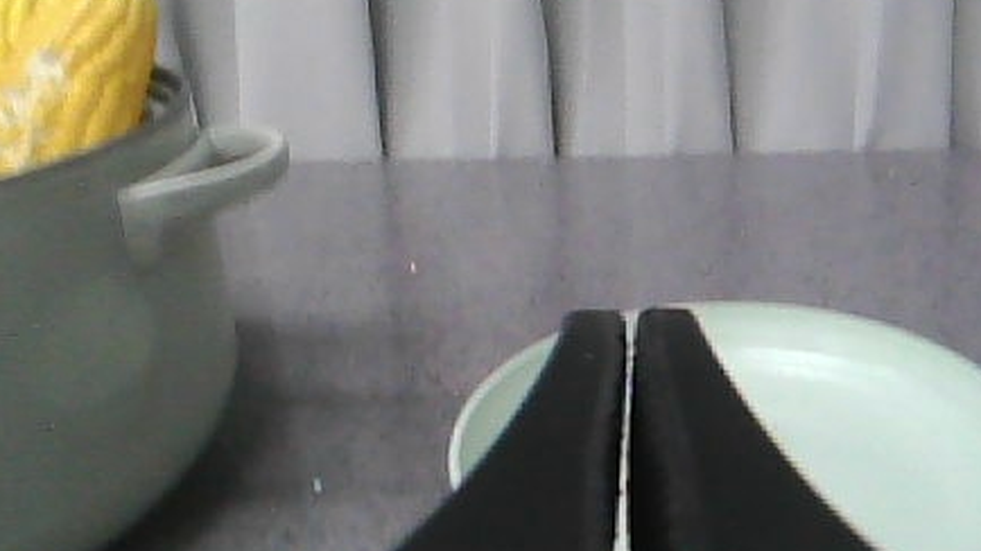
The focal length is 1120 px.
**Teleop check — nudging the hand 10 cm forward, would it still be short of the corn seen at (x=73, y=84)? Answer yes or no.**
yes

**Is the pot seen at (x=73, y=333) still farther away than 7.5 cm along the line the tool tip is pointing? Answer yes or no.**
yes

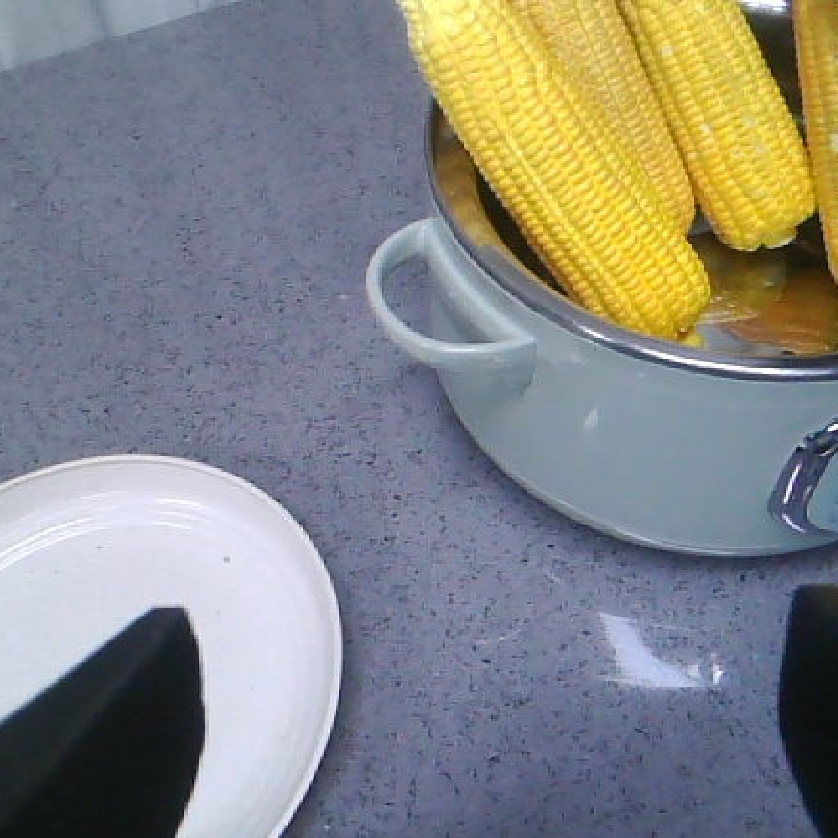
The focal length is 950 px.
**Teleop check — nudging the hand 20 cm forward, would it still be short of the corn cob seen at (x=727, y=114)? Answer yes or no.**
yes

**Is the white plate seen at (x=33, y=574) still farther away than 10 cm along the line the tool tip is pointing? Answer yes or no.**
yes

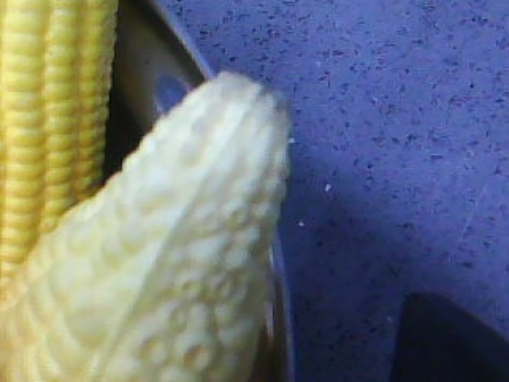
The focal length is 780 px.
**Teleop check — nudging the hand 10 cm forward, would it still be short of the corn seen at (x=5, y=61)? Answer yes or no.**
no

